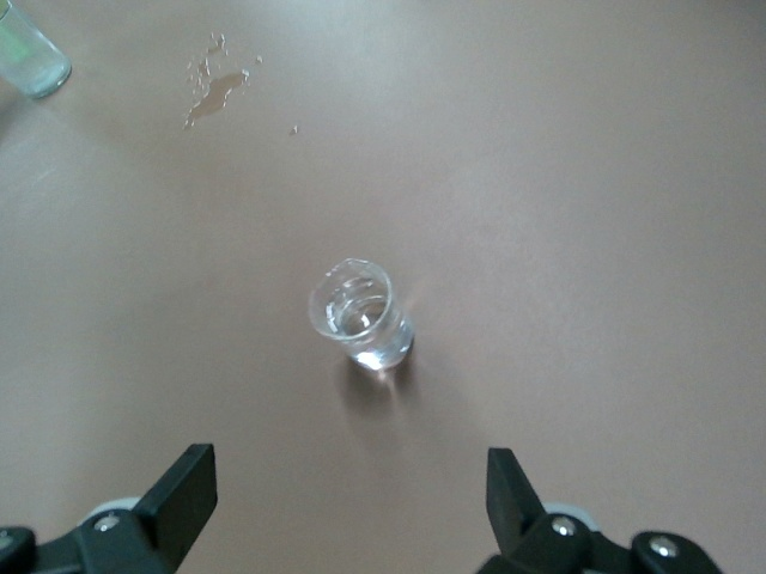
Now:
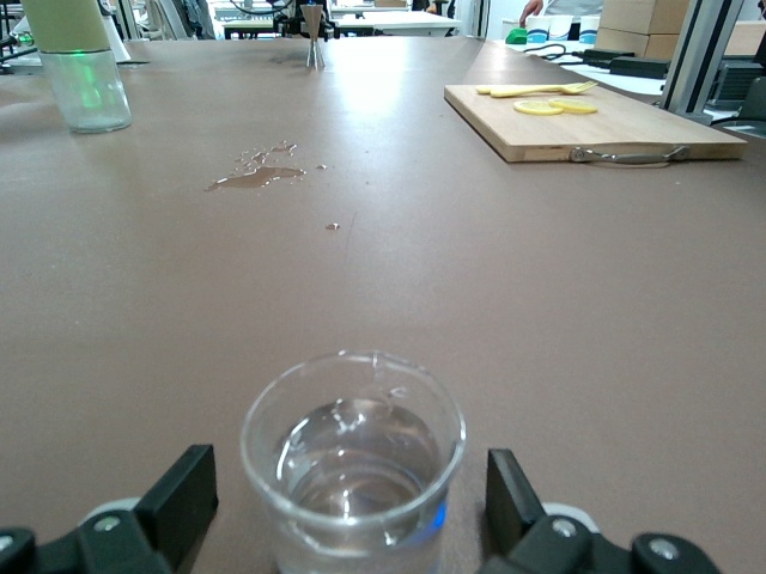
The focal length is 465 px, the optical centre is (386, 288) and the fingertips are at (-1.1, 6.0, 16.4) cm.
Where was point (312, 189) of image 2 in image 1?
[263, 94]
